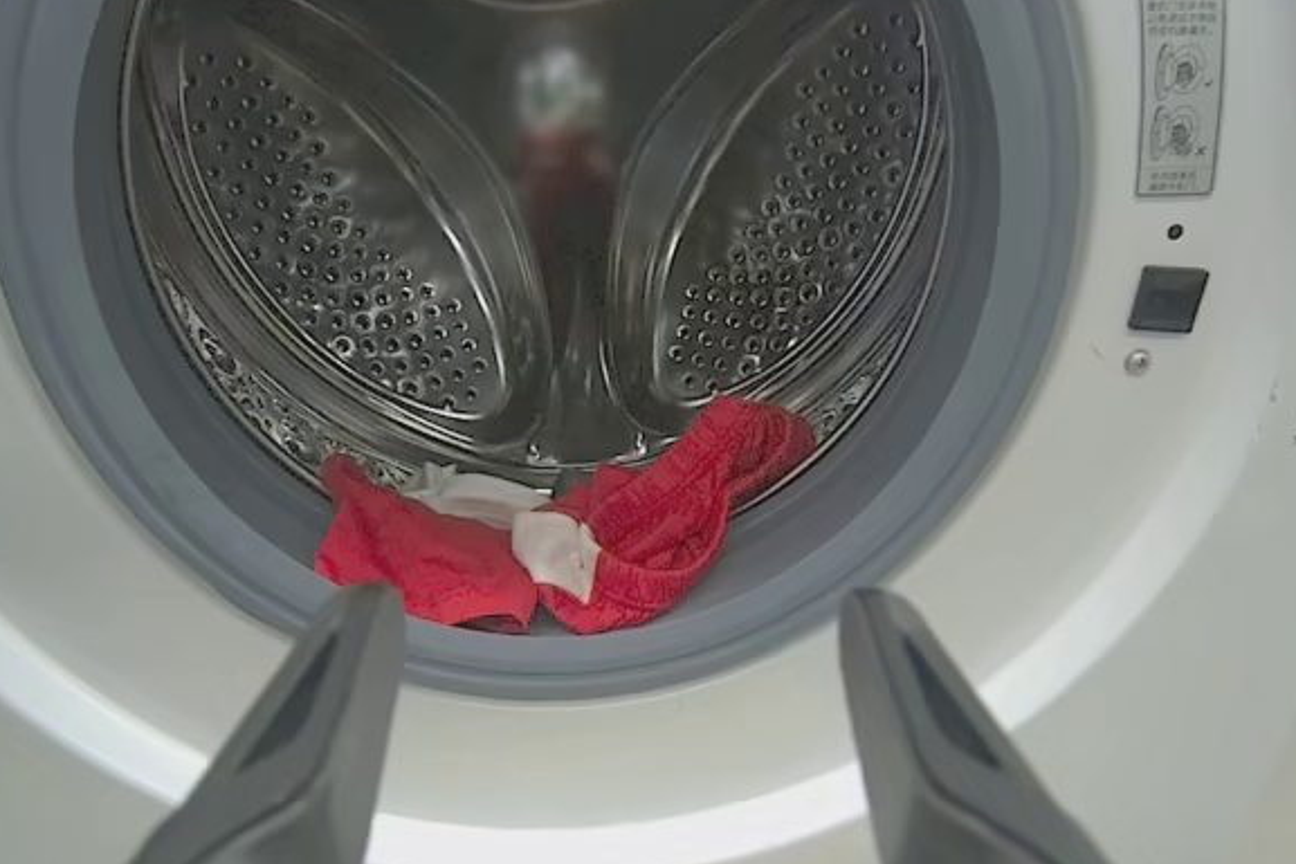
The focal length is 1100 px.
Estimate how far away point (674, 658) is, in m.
0.419
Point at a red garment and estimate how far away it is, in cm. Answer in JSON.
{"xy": [403, 546], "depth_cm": 41.6}
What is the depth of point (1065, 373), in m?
0.372
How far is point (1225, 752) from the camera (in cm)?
42.5
